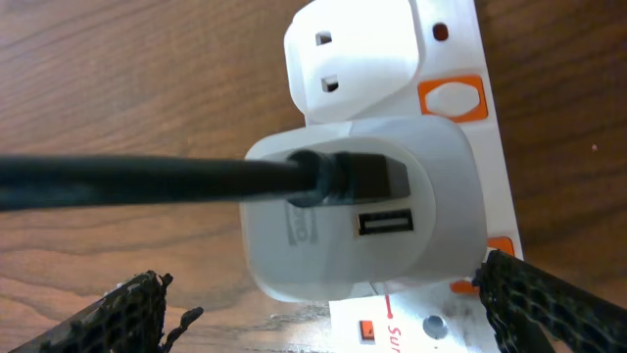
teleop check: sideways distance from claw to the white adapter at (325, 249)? Right: 0.4 cm
